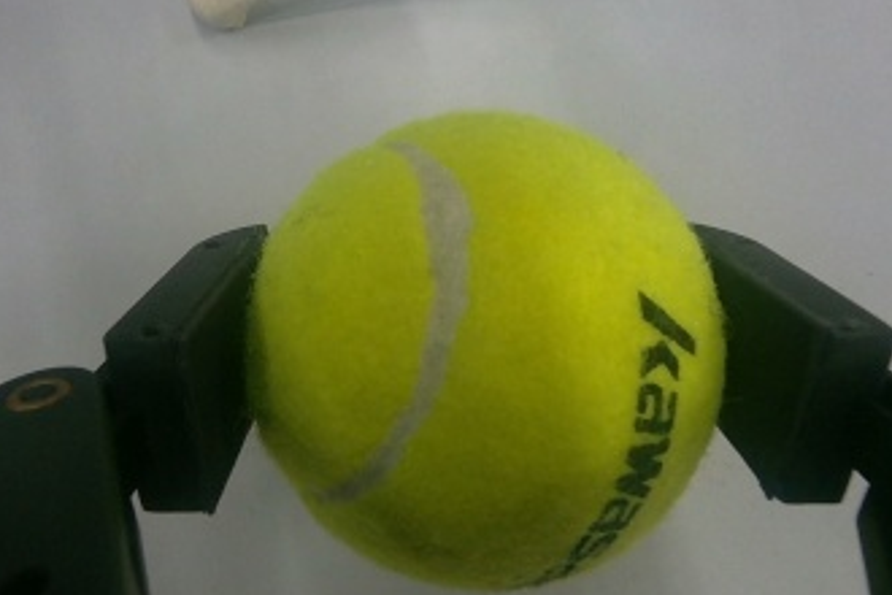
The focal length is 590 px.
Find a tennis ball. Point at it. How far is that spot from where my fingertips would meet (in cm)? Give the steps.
Where the fingertips would meet: pixel (475, 309), depth ≈ 11.2 cm
Tennis ball: pixel (487, 342), depth ≈ 6.4 cm
Forward = object depth - fingertip depth = 6.4 - 11.2 = -4.8 cm
Right of the fingertips ≈ -0.2 cm
Down from the fingertips ≈ 0.1 cm
Total distance = √(forward² + right² + down²) = √((-4.8)² + (-0.2)² + 0.1²) = 4.8 cm
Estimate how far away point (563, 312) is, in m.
0.07
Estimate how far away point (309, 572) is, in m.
0.12
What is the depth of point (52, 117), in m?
0.14
